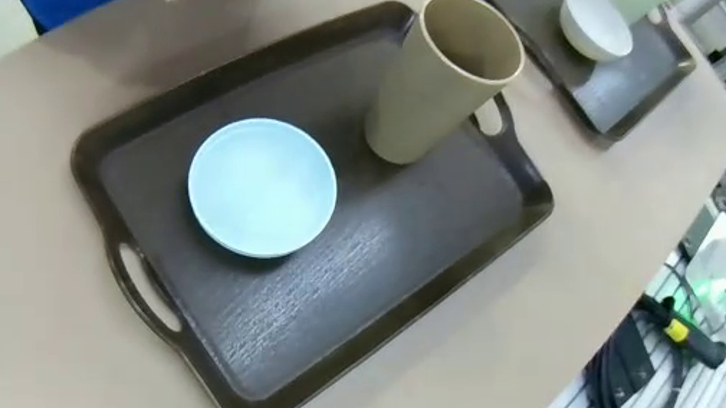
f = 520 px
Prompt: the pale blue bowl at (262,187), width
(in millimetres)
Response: around 116 millimetres

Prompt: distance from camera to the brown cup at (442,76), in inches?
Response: around 13.5 inches

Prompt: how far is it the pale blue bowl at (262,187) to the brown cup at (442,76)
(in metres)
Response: around 0.167 metres

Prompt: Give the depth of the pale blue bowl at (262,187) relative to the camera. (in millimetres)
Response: around 418 millimetres

